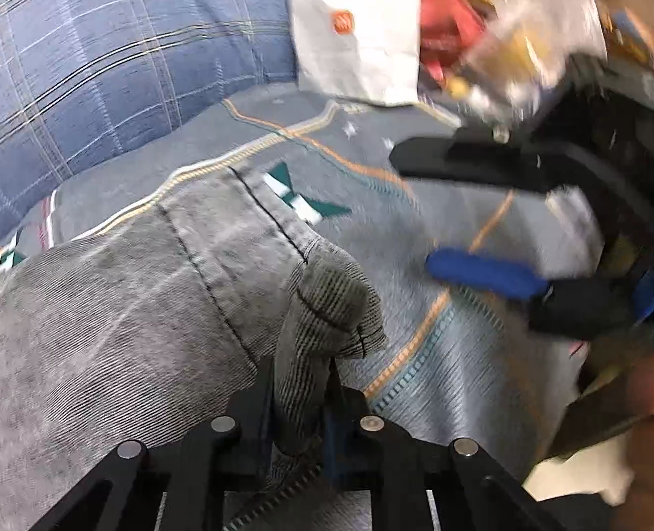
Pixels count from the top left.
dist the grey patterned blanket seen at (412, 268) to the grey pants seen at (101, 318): 0.192 m
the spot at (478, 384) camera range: 0.156 m
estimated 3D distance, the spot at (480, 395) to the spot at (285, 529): 0.127 m
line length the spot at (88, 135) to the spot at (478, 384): 0.394 m
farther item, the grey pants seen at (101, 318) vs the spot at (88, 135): the spot at (88, 135)
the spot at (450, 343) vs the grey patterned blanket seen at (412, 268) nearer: the spot at (450, 343)
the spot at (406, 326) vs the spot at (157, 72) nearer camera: the spot at (406, 326)
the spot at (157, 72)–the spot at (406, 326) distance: 0.341 m
